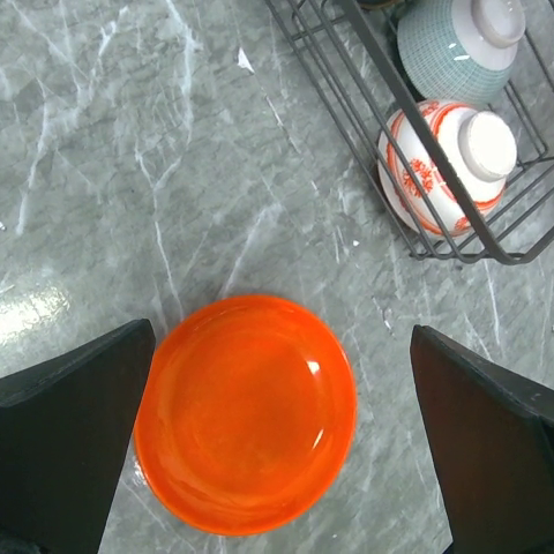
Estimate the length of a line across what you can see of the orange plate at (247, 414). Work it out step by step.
Actual size ≈ 14.9 cm
Edge pixels: (216, 532), (280, 299)
Size in pixels = √((280 − 216)² + (532 − 299)²) = 242 px
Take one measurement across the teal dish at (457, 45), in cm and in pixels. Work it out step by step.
Actual size ≈ 9.2 cm
Edge pixels: (399, 53), (515, 53)
Size in pixels = 515 − 399 = 116 px
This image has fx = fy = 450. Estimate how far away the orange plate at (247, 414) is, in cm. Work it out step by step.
Distance from the camera = focal length × actual size / size in pixels = 450 × 14.9 / 242 = 27.7 cm
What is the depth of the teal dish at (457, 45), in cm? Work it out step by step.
Distance from the camera = focal length × actual size / size in pixels = 450 × 9.2 / 116 = 35.7 cm
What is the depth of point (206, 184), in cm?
31.2
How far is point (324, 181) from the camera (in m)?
0.354
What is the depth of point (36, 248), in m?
0.263
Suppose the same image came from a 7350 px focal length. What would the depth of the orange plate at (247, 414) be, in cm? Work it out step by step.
Distance from the camera = focal length × actual size / size in pixels = 7350 × 14.9 / 242 = 452.5 cm
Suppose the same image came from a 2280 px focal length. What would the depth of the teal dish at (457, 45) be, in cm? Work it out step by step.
Distance from the camera = focal length × actual size / size in pixels = 2280 × 9.2 / 116 = 180.8 cm
